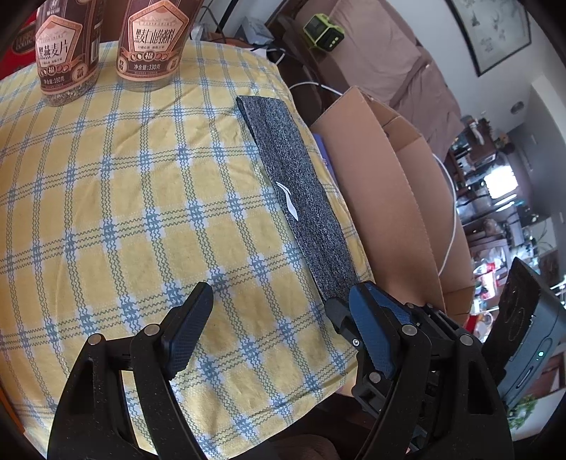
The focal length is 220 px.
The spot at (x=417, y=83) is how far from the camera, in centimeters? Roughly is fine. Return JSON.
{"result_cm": 82}
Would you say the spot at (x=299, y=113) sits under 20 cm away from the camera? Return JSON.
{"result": false}
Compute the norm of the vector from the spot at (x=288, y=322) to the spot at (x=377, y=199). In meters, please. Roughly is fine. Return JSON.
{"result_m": 0.16}
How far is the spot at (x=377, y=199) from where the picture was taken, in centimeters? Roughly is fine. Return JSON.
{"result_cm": 22}
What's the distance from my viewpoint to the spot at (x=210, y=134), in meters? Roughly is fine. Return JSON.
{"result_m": 0.16}
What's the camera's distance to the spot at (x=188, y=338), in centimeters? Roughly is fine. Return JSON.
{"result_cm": 7}
